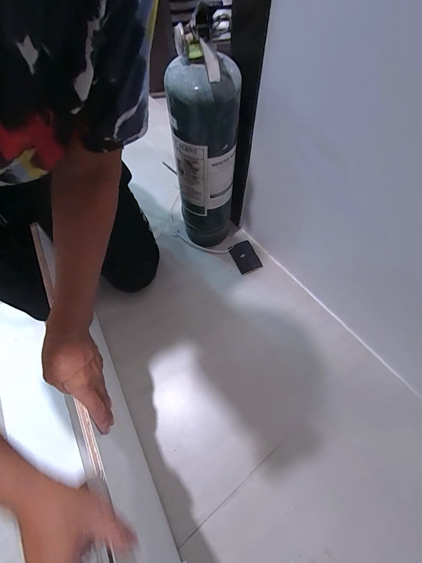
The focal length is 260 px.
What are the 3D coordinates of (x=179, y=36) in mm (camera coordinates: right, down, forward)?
(-46, -354, 380)

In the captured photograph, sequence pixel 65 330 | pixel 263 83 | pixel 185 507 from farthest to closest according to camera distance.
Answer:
pixel 185 507 → pixel 263 83 → pixel 65 330

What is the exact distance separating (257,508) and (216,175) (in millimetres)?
655

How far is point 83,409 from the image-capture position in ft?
1.197

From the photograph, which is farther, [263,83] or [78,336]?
[263,83]

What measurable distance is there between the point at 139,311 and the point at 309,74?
0.555 meters

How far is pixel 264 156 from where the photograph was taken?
53.9 centimetres

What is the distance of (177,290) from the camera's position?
2.272 feet

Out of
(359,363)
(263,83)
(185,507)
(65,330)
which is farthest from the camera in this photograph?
(359,363)

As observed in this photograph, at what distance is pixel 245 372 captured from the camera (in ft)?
2.025

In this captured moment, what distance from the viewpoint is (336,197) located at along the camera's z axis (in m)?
0.438

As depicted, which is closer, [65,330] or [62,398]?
[65,330]

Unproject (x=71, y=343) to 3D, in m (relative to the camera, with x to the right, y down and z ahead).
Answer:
(-0.188, 0.084, 0.356)

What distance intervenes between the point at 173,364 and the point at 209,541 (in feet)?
1.078

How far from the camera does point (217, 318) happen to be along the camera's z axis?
67.8 centimetres

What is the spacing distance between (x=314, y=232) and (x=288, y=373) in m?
0.320

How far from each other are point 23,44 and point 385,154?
0.335 m

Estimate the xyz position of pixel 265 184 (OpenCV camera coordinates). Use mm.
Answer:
(124, -220, 596)

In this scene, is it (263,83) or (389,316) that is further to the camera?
(389,316)

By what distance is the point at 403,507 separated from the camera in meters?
0.478

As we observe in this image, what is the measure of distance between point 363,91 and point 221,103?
216 mm

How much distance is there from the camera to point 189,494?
1.712 feet

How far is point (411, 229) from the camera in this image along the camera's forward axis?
0.331 m
